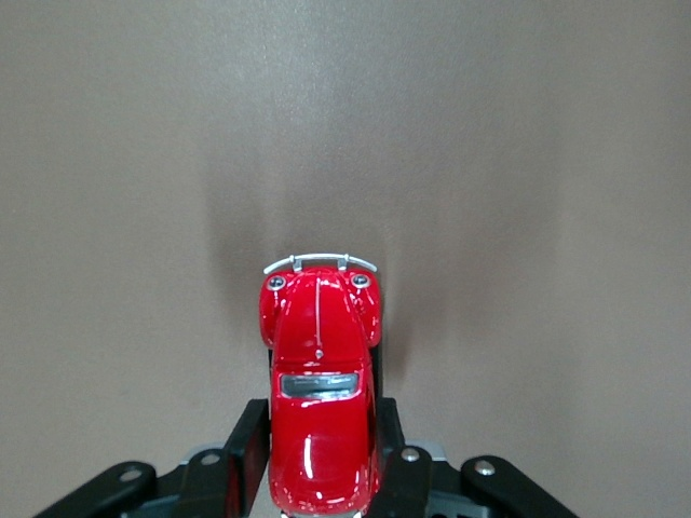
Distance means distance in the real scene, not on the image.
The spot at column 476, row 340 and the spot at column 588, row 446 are 6.7 cm apart.
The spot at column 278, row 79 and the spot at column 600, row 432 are 19.5 cm apart.
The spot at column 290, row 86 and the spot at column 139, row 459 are 17.1 cm apart.
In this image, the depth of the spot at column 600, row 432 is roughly 17.4 cm.
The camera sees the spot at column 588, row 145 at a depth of 16.0 cm.
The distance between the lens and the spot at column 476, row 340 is 17.1 cm.
